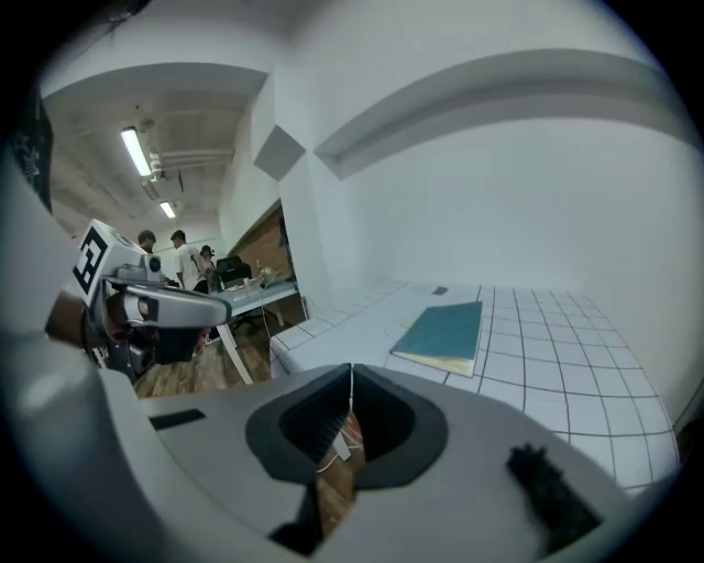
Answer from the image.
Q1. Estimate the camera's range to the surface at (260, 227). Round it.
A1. About 193 centimetres from the camera.

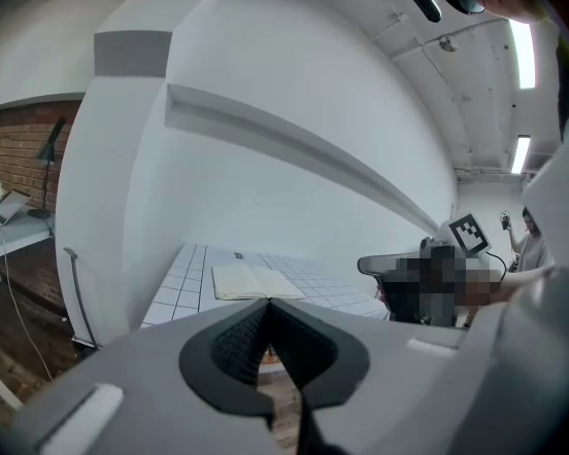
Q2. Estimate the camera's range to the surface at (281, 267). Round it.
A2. About 76 centimetres from the camera.

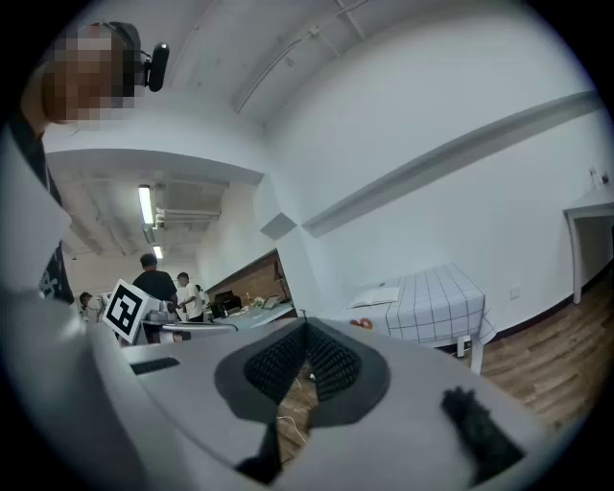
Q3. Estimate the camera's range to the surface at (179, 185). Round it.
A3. About 213 centimetres from the camera.

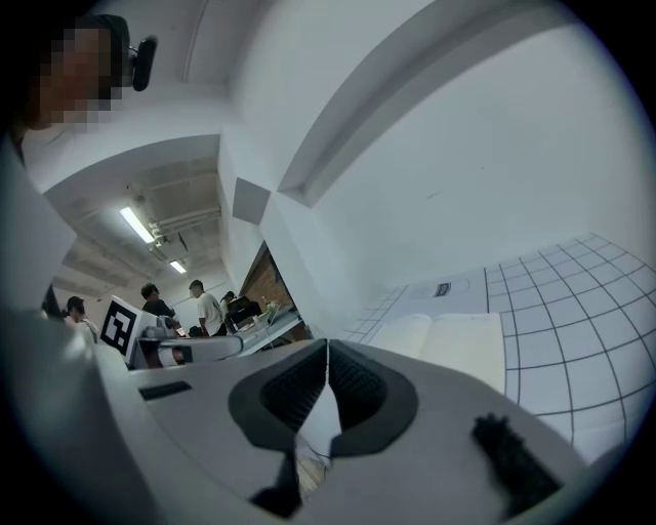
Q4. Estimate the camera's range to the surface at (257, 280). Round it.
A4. About 240 centimetres from the camera.

